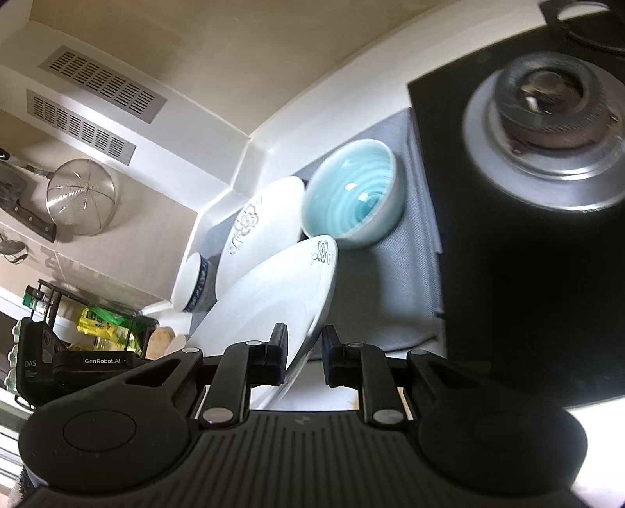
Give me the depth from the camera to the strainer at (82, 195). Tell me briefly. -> Close to 40.5 centimeters.
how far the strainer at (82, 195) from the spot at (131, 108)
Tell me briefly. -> Close to 18.4 centimeters.
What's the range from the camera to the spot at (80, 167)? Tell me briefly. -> Around 41.2 centimeters.
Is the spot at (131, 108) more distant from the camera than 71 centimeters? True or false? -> False.
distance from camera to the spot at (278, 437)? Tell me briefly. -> Maybe 5.1 centimeters.
